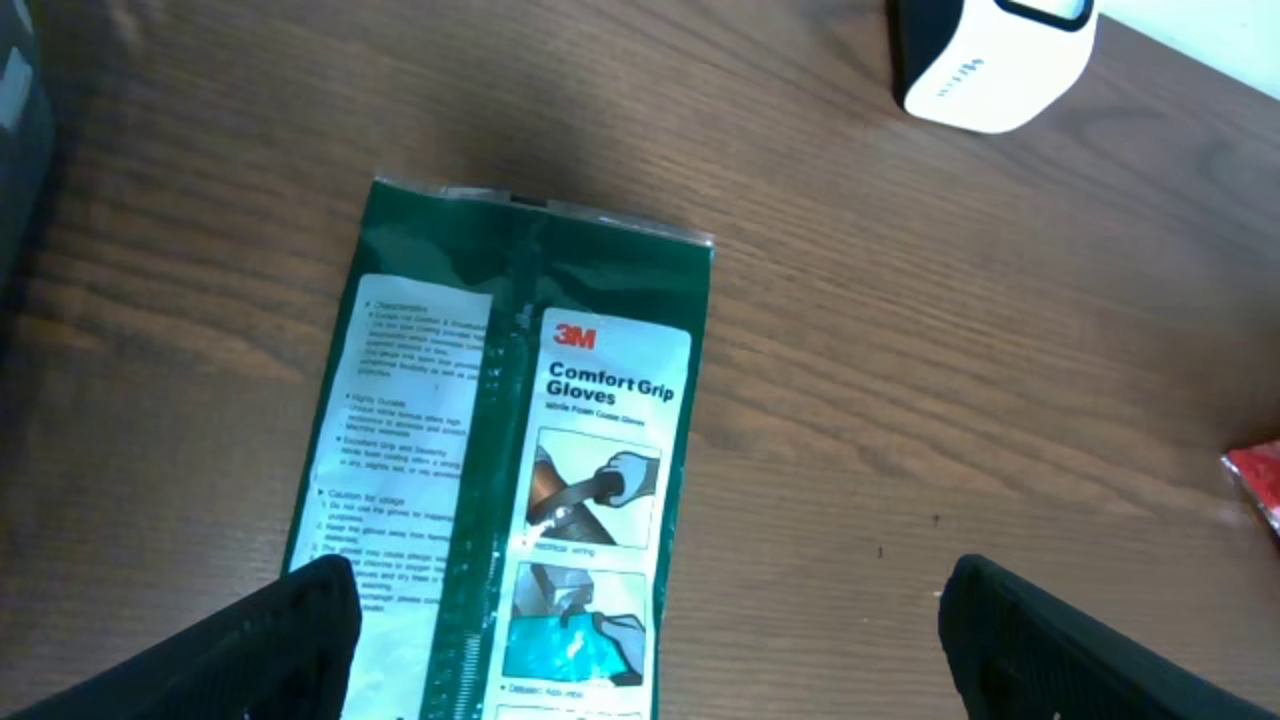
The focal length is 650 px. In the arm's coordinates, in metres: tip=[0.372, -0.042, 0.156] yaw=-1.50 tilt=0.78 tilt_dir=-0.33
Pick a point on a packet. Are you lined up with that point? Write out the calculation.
Packet: at (495, 471)
Spot straight below the gripper: (489, 551)
Offset right in the image ≈ 0.000 m
Offset up in the image ≈ 0.028 m
Image right, in the arm's axes = (cos(yaw), sin(yaw)) = (cos(-1.50), sin(-1.50)) = (0.071, -0.997)
Image up, in the arm's axes = (-sin(yaw), cos(yaw)) = (0.997, 0.071)
Move = offset right · image right + offset up · image up = 0.000 · (0.071, -0.997) + 0.028 · (0.997, 0.071) = (0.028, 0.002) m
Goal = tip + move = (0.372, -0.042) + (0.028, 0.002) = (0.400, -0.040) m
Distance to move = √(0.028² + 0.002²) = 0.028 m
Lined up (within 0.02 m)? 0.028 ≥ 0.02, so no
